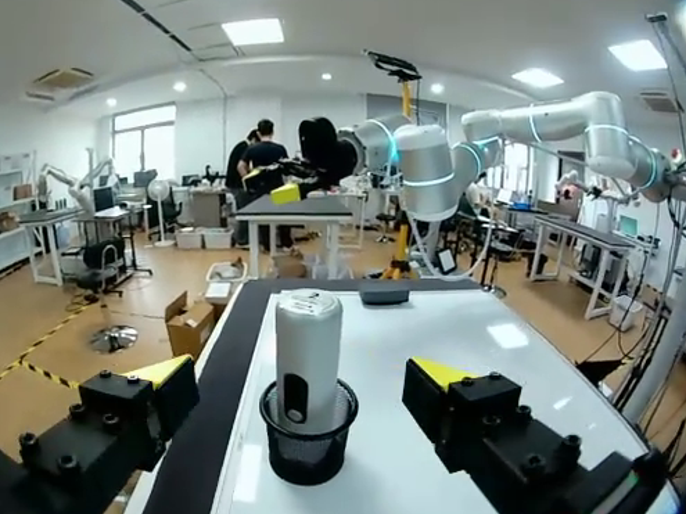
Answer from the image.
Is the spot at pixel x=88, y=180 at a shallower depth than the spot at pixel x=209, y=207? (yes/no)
yes
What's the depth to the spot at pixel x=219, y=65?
10.0ft
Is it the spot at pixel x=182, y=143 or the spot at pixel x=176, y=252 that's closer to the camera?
the spot at pixel x=176, y=252
